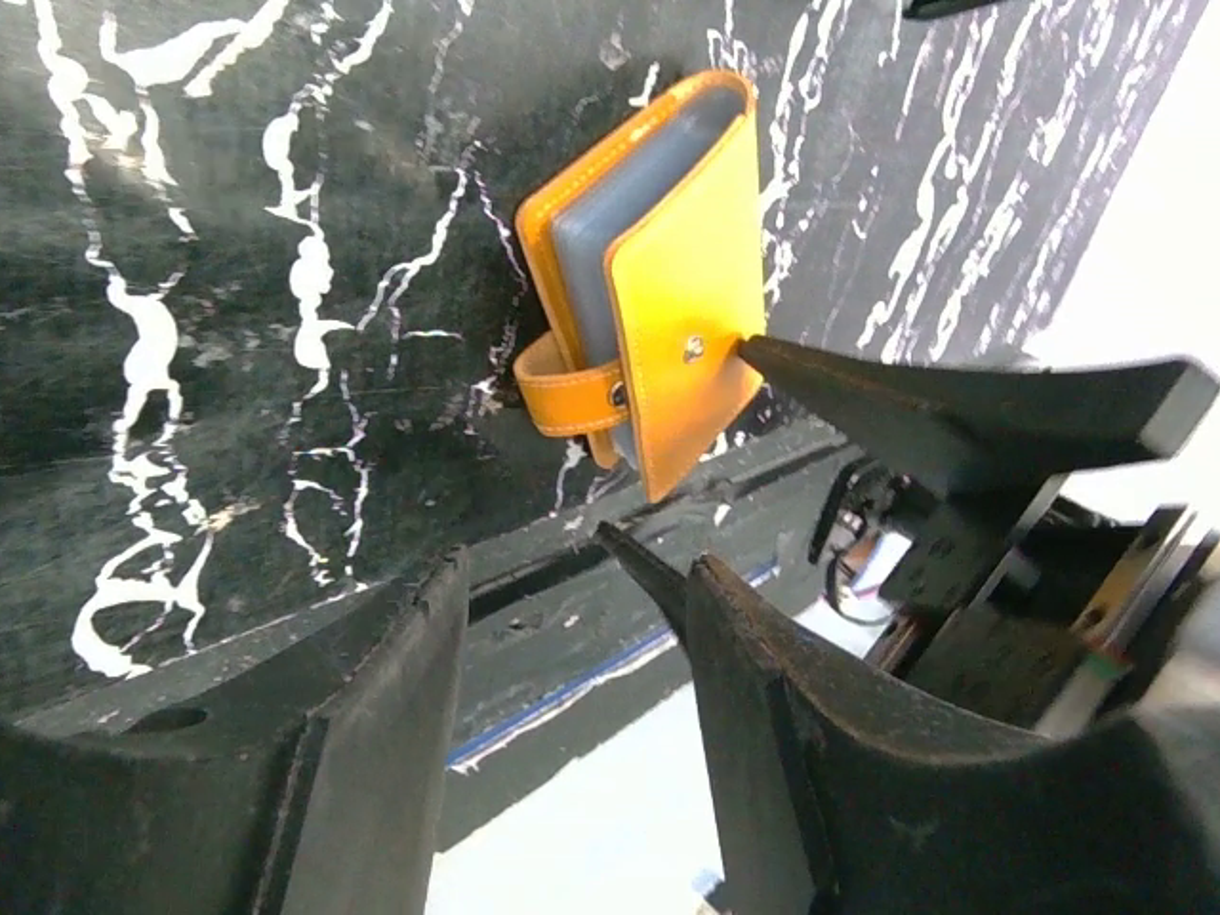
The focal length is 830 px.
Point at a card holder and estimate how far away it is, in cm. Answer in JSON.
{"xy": [637, 227], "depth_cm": 18.9}
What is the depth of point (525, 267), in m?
0.211
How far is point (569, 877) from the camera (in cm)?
46.4
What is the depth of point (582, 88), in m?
0.195
